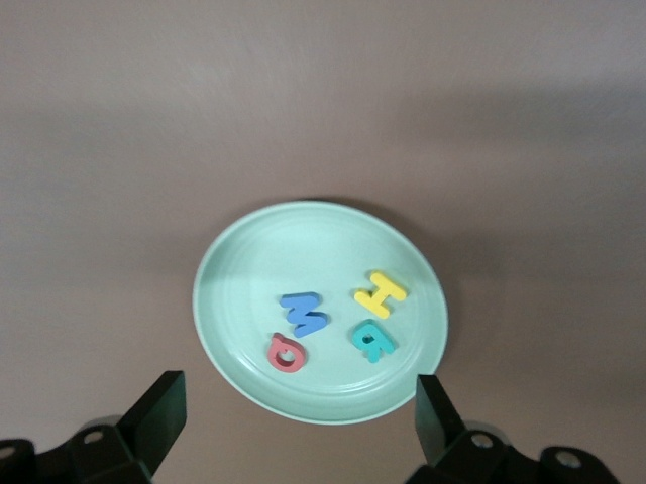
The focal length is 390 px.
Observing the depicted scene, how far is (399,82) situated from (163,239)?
0.223 meters

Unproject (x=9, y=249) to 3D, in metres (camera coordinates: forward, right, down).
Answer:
(0.353, -0.289, 0.003)

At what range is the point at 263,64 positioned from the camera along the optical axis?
0.877 feet

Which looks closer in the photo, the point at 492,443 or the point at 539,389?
the point at 492,443

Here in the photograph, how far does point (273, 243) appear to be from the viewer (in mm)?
311

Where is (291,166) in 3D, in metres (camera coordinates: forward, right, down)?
(0.291, -0.026, -0.059)

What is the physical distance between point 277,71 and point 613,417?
387 mm

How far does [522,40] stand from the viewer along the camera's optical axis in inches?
9.50

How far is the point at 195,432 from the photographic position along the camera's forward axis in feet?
1.326

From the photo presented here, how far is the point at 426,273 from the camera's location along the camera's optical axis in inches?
11.06

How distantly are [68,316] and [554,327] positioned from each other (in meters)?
0.433

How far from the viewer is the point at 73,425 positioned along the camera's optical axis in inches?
16.81

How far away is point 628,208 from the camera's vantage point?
0.878ft

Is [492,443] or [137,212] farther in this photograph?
[137,212]

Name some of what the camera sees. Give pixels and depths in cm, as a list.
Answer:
- blue letter (304, 315): 32.5 cm
- red letter (286, 353): 34.7 cm

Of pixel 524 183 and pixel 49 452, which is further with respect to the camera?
pixel 524 183

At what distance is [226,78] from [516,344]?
30.2 cm

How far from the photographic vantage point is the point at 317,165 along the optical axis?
28.8cm
